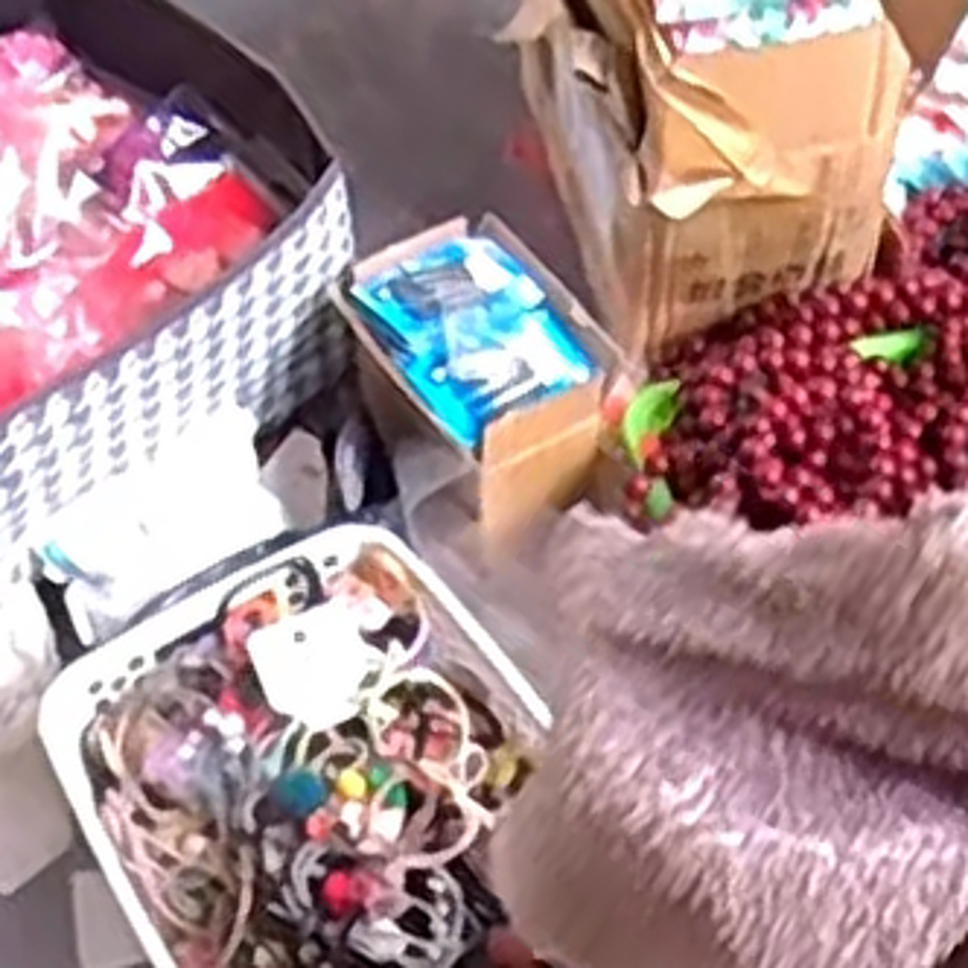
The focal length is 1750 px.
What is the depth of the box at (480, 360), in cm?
95.6
